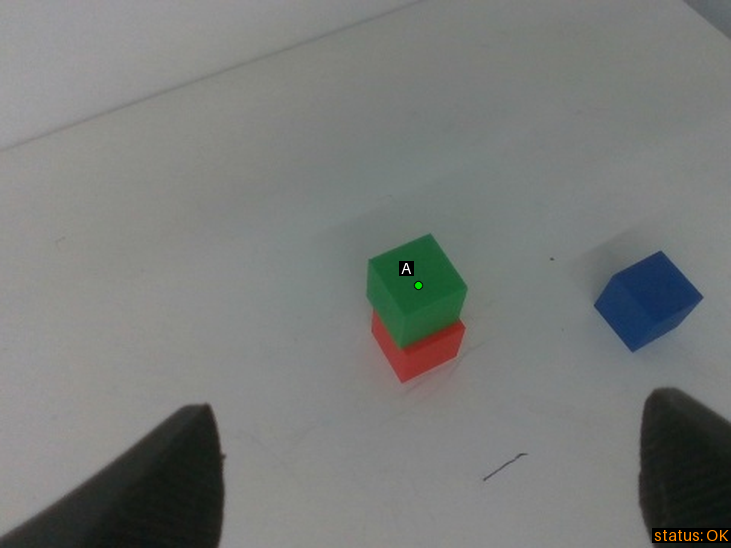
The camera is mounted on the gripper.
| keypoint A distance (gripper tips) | 33 cm |
